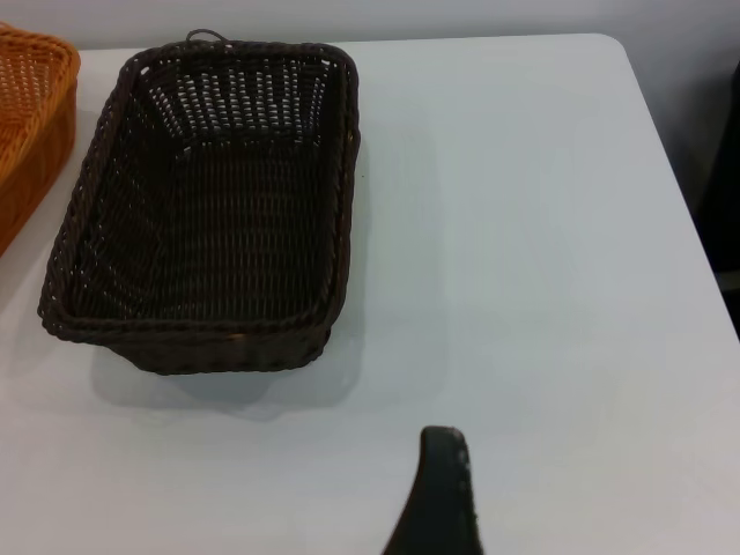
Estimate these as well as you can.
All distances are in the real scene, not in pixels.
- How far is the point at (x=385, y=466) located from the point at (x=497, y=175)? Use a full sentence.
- The straight-line distance between the point at (x=385, y=466) and the point at (x=497, y=175) is 266 millimetres.
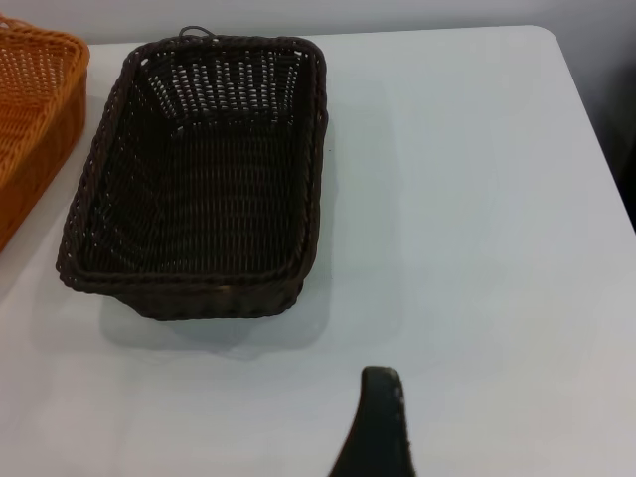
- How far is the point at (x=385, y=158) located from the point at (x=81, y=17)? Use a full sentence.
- The straight-line distance between the point at (x=385, y=158) and the point at (x=81, y=17) is 401 millimetres.
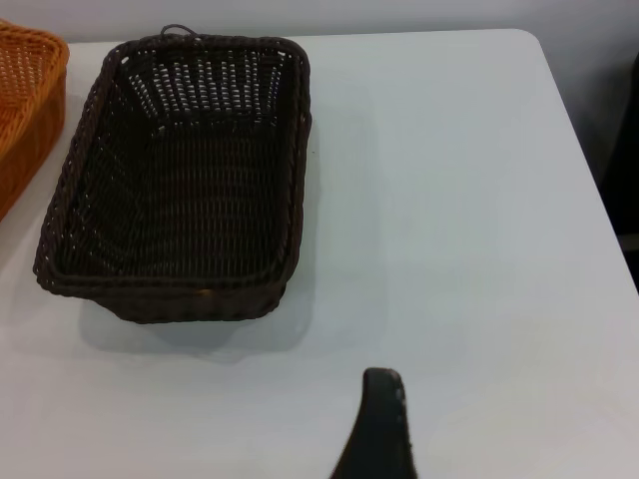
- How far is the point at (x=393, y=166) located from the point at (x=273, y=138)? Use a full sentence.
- The straight-line distance between the point at (x=393, y=166) and the point at (x=273, y=138) is 124 millimetres.
